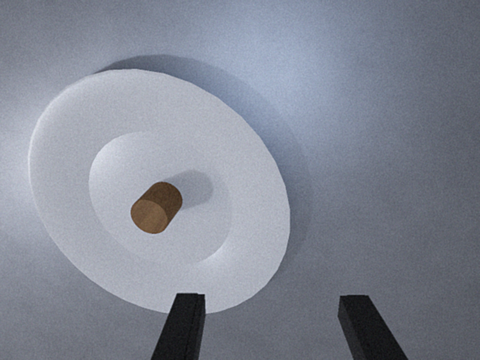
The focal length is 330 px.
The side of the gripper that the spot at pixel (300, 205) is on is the right.
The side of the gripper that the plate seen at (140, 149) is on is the left.
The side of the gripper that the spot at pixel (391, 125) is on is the right.
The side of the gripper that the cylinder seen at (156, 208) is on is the left.
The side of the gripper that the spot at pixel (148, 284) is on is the left.
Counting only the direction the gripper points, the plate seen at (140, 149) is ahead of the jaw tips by 18.1 centimetres.
